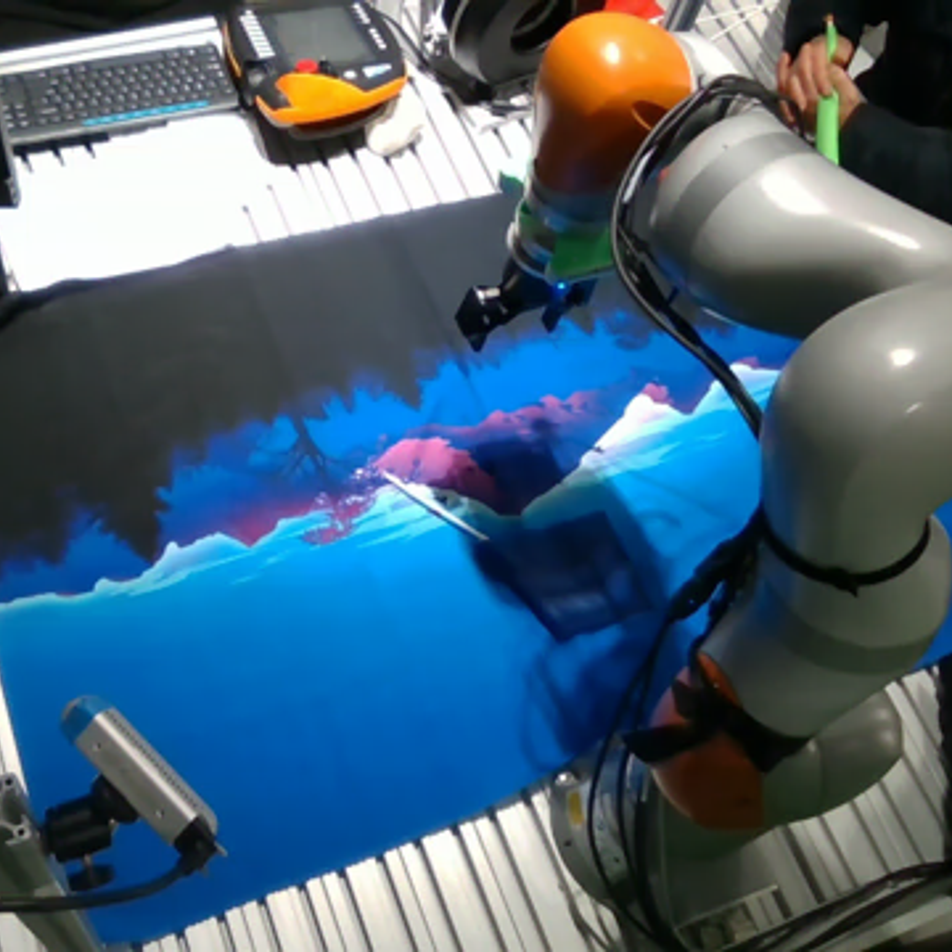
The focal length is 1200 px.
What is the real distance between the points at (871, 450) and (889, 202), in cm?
21.7
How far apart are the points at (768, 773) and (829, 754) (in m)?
0.067
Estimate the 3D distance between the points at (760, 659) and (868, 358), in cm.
28.2
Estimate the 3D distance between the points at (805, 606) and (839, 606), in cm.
2.8
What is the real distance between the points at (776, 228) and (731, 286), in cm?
4.9
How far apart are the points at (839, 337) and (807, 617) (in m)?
0.223
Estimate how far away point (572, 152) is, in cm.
100.7
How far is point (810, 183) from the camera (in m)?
0.829
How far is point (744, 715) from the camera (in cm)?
91.9
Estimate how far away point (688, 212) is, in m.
0.869
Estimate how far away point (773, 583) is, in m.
0.874
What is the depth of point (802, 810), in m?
0.960
